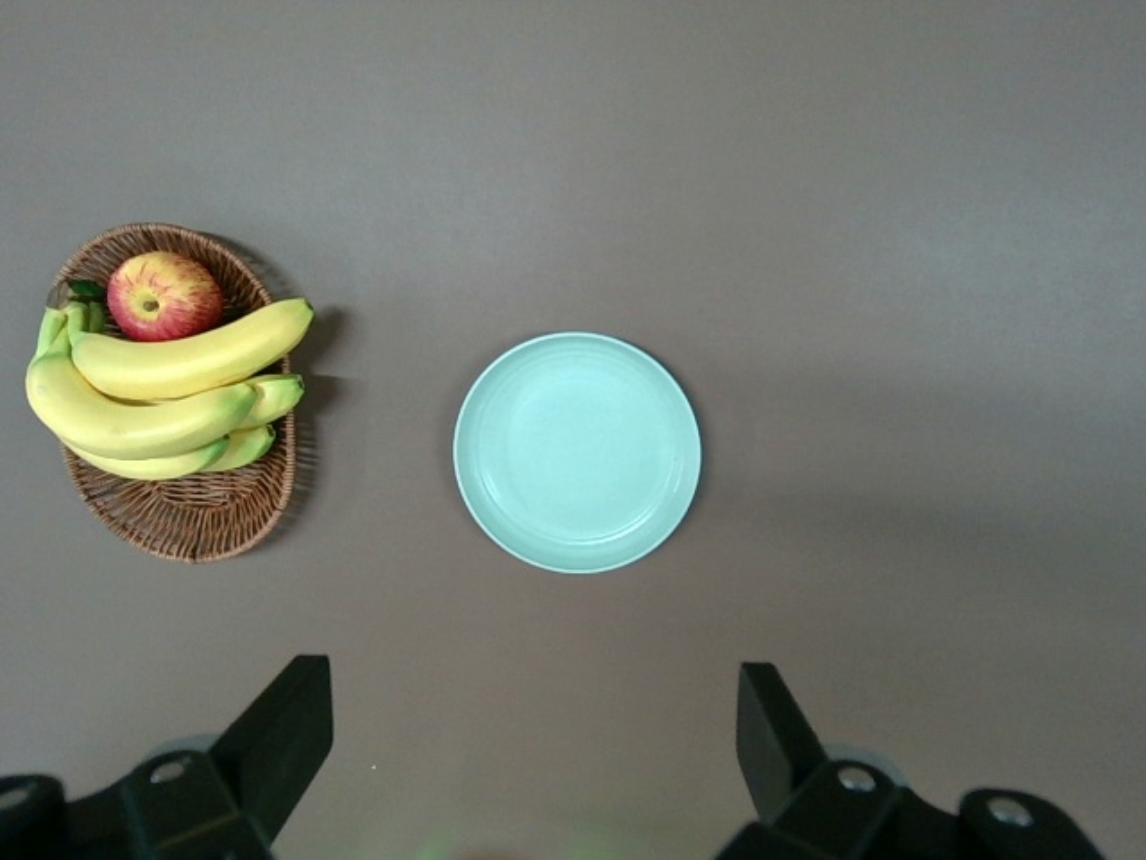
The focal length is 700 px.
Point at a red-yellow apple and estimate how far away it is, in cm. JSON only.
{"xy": [165, 296], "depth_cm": 50.5}
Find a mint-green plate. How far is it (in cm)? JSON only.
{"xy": [577, 450], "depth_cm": 57.8}
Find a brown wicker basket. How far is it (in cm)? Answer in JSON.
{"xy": [188, 522], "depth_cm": 60.5}
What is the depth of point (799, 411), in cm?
56.1
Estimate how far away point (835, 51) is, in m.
0.503
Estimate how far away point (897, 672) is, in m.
0.603
